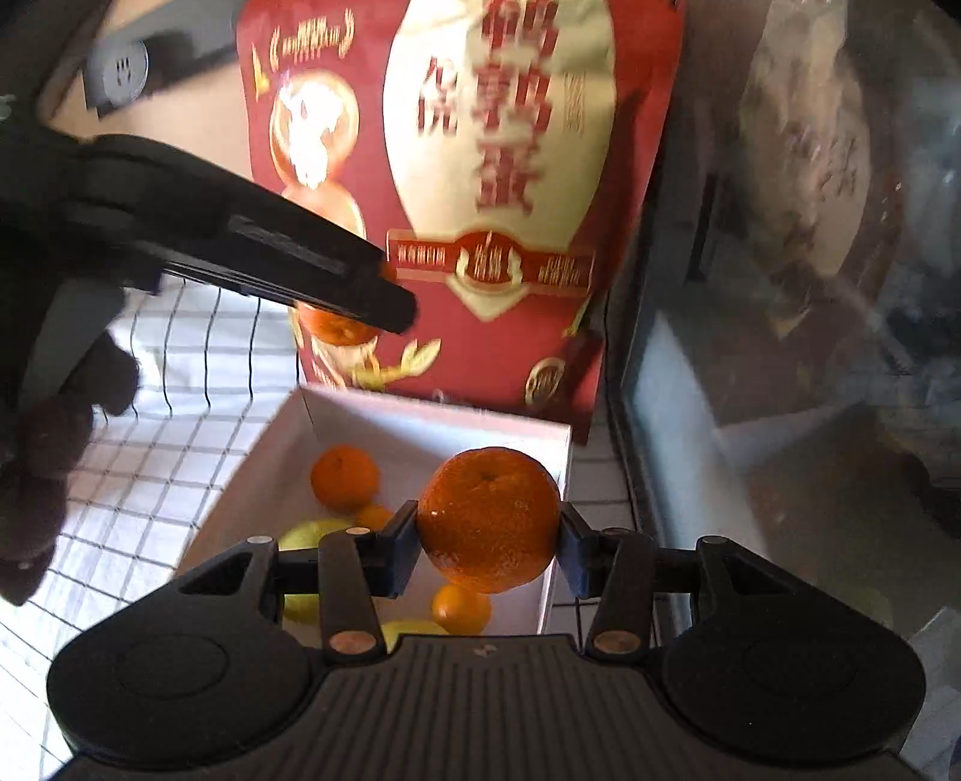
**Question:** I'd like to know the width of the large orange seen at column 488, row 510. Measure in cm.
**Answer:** I'd estimate 3.9 cm.

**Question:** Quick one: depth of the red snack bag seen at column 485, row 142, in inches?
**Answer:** 7.8 in.

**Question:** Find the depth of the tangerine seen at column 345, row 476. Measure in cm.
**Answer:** 28.3 cm, roughly.

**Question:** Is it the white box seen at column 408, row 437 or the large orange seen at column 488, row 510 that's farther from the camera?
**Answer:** Looks like the white box.

